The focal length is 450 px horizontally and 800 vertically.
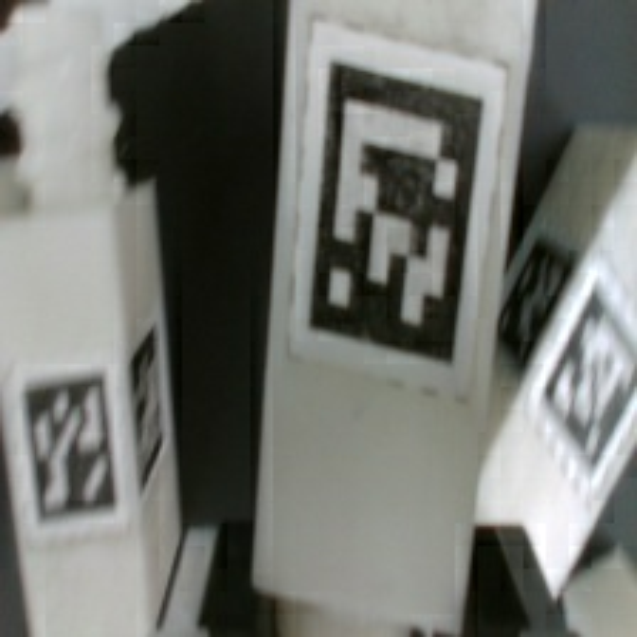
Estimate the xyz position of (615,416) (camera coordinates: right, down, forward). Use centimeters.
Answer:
(7.7, 1.5, 11.9)

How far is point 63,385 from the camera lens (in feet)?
0.36

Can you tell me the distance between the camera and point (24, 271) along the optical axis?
10.7cm

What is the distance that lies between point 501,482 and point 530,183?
0.178 feet

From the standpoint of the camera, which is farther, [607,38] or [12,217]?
[607,38]

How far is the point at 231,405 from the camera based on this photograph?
14.4 centimetres

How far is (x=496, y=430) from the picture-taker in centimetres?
11.8

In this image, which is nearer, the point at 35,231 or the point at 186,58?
the point at 35,231

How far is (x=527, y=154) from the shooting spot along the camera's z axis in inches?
5.43

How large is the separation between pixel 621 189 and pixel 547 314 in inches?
0.94

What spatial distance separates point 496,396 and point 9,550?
155 millimetres

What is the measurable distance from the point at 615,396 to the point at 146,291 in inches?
5.01

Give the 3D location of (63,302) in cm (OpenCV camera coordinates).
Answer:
(-6.2, -0.1, 10.8)

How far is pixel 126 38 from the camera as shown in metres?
0.13

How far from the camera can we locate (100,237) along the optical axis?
10.7 cm

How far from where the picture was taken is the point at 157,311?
135 millimetres

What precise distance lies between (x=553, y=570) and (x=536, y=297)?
4.2 centimetres

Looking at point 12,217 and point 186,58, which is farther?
point 186,58

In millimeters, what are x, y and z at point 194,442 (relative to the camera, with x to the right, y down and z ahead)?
(-41, 23, 145)

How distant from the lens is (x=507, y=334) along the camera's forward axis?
0.13 meters
